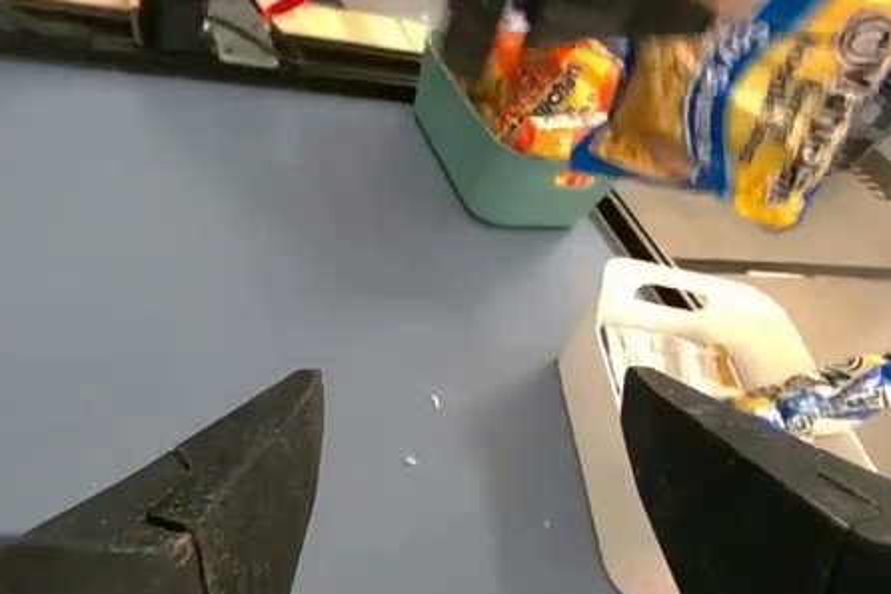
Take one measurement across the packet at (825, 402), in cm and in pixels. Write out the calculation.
Physical size ≈ 2.8 cm
Edges: (817, 373), (834, 431)
Apparent size = √((834 - 817)² + (431 - 373)²) = 60 px
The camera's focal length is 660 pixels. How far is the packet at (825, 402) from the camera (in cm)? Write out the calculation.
Depth = focal length · physical size / apparent size = 660 · 2.8 / 60 = 30.8 cm
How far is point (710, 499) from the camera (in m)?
0.08
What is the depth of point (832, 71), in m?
0.25
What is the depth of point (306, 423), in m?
0.09
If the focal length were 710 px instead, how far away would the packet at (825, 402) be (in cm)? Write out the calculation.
Depth = focal length · physical size / apparent size = 710 · 2.8 / 60 = 33.1 cm
